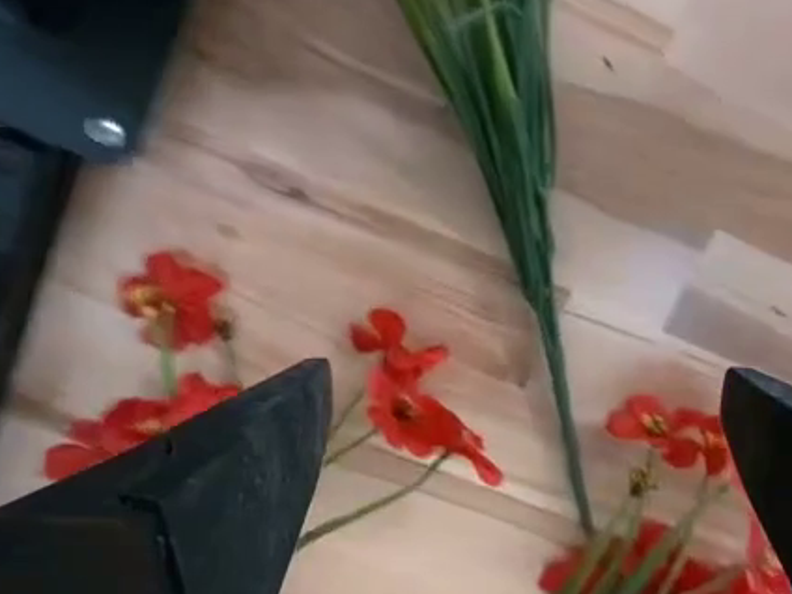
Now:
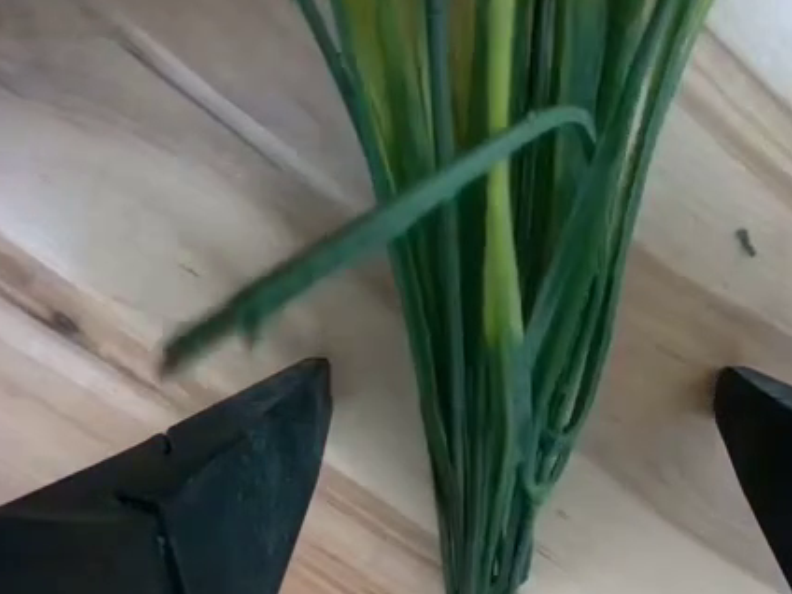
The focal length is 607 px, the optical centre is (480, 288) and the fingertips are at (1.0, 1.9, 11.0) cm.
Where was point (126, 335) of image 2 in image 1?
[333, 193]
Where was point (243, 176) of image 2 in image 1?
[378, 96]
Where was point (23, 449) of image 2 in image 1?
[289, 273]
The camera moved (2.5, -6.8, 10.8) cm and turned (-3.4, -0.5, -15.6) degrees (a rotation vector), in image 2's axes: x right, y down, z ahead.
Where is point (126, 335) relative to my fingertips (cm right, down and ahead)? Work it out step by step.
Match in image 1: (333, 193)
Lens distortion: small
Corrected for the turn = (333, 193) rotated by (3.4, 0.5, 15.6) degrees = (373, 120)
Parallax in x = 373 − 126 = 247 px
Pixels from centre = 373 − 480 = -107 px
Depth = (focal length × move right − pixels from centre × move ahead) / parallax = (607 × 2.5 − (-107) × 10.8) / 247 = (1517.5 − (-1155.6)) / 247 = 2673.1 / 247 = 10.8 cm
Right of the camera = (x − centre x) × depth / focal length = (126 − 480) × 10.8 / 607 = -6.3 cm
Down from the camera = (y − centre y) × depth / focal length = (335 − 288) × 10.8 / 607 = 0.8 cm
From the fingertips = (right, down, depth) − fingertips = (-6.3, 0.8, 10.8) − (1.0, 1.9, 11.0) = (-7.3, -1.1, -0.2) cm
Would the fingertips close on that exact spot? no
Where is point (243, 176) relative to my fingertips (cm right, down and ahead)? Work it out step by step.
Match in image 1: (378, 96)
Lens distortion: small
Corrected for the turn = (378, 96) rotated by (3.4, 0.5, 15.6) degrees = (443, 36)
Parallax in x = 443 − 243 = 200 px
Pixels from centre = 443 − 480 = -37 px
Depth = (focal length × move right − pixels from centre × move ahead) / parallax = (607 × 2.5 − (-37) × 10.8) / 200 = (1517.5 − (-399.6)) / 200 = 1917.1 / 200 = 9.6 cm
Right of the camera = (x − centre x) × depth / focal length = (243 − 480) × 9.6 / 607 = -3.7 cm
Down from the camera = (y − centre y) × depth / focal length = (176 − 288) × 9.6 / 607 = -1.8 cm
From the fingertips = (right, down, depth) − fingertips = (-3.7, -1.8, 9.6) − (1.0, 1.9, 11.0) = (-4.7, -3.7, -1.4) cm
Would the fingertips close on that exact spot? no
